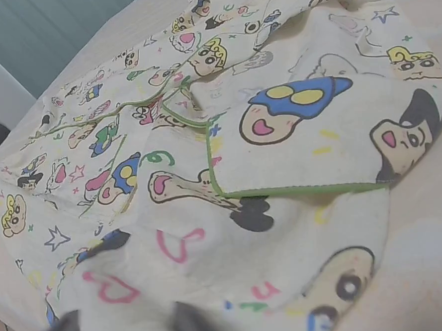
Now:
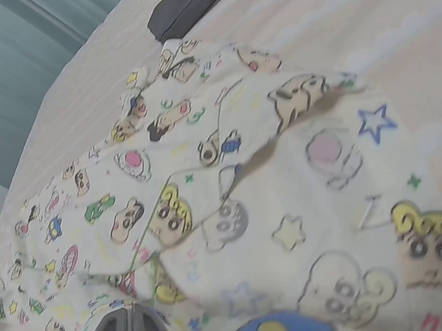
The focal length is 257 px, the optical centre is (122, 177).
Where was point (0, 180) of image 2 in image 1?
[32, 89]
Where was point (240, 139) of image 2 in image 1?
[280, 13]
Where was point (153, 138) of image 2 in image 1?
[209, 27]
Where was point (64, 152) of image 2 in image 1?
[117, 50]
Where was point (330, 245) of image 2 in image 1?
[332, 57]
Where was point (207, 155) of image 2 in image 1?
[251, 27]
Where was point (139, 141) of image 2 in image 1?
[196, 29]
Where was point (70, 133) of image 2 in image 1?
[128, 38]
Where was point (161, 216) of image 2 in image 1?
[201, 54]
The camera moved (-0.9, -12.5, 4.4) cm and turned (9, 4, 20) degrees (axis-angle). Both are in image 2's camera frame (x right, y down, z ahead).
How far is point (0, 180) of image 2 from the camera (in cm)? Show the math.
Match in image 1: (32, 89)
Lens distortion: too large to triangulate
Estimated depth ≈ 239.1 cm
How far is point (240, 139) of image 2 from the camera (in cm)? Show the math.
Match in image 1: (280, 13)
Lens distortion: too large to triangulate
Estimated depth ≈ 17.3 cm
